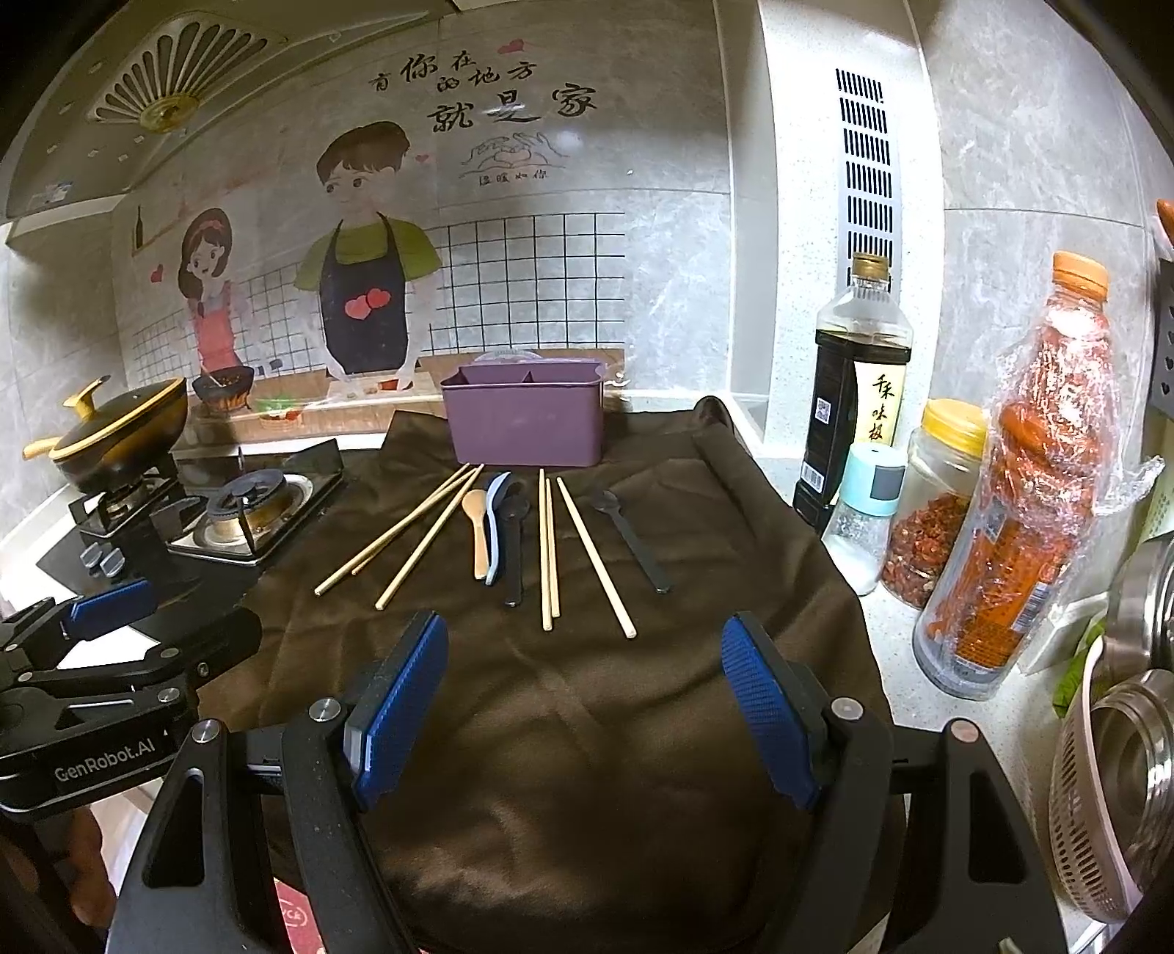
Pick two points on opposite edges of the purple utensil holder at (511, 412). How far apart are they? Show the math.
True span ≈ 18.3 cm
Edges: (446, 413), (602, 413)
Span in the image = 602 - 446 = 156 px
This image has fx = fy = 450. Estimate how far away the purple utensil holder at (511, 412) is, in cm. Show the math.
Distance from the camera = focal length * true span / span in the image = 450 * 18.3 / 156 = 52.8 cm
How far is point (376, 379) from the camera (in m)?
0.652
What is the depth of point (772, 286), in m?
0.386
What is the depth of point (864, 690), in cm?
20.5
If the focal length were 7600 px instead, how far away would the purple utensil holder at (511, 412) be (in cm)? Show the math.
Distance from the camera = focal length * true span / span in the image = 7600 * 18.3 / 156 = 891.5 cm
